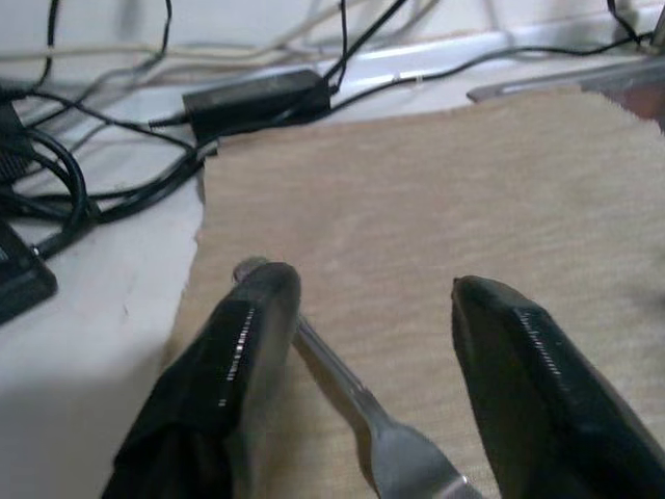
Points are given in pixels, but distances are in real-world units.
Work out how far pixel (x=288, y=331) is from pixel (x=642, y=189). Answer in a sentence.
Answer: The straight-line distance between pixel (x=288, y=331) and pixel (x=642, y=189) is 10.7 inches.
Compare pixel (x=65, y=76) with the fork at pixel (x=349, y=391): which one is closer to the camera? Answer in a sentence.
Answer: Comparing pixel (x=65, y=76) with the fork at pixel (x=349, y=391), the nearer to the camera is the fork at pixel (x=349, y=391).
Need depth of pixel (x=642, y=189) from the camera. Answer in a sentence.
Answer: From the lens, pixel (x=642, y=189) is about 10.4 inches away.
Does pixel (x=165, y=102) sit beyond the 40 inches mark from the camera? True or false?
Answer: False
